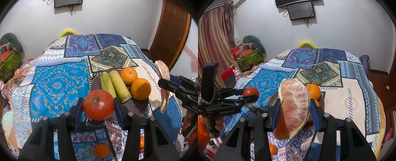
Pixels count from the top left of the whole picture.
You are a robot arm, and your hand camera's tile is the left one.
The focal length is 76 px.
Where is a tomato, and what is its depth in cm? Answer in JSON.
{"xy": [98, 104], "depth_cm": 9.4}
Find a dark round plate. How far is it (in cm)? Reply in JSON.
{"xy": [136, 105], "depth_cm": 20.9}
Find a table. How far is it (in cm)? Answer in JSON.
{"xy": [55, 86], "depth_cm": 22.2}
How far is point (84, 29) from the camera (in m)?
1.01
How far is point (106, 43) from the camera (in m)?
0.45
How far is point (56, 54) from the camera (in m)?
0.34
